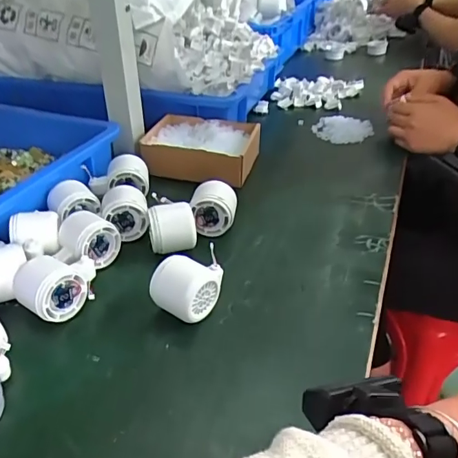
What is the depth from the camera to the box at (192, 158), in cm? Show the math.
Edge pixels: (138, 143), (258, 155)
True span across the line of sight ≈ 19.6 cm
Apparent span = √((258 - 138)² + (155 - 143)²) = 121 px
Focal length ≈ 470 px
Distance = focal length × true span / apparent span = 470 × 19.6 / 121 = 76.1 cm
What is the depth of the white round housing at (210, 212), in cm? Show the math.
Edge pixels: (213, 180), (213, 237)
True span across the line of sight ≈ 7.5 cm
Apparent span = 237 - 180 = 57 px
Distance = focal length × true span / apparent span = 470 × 7.5 / 57 = 61.8 cm
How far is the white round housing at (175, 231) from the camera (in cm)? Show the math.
Edge pixels: (172, 202), (172, 252)
True span across the line of sight ≈ 6.2 cm
Apparent span = 252 - 202 = 50 px
Distance = focal length × true span / apparent span = 470 × 6.2 / 50 = 58.3 cm
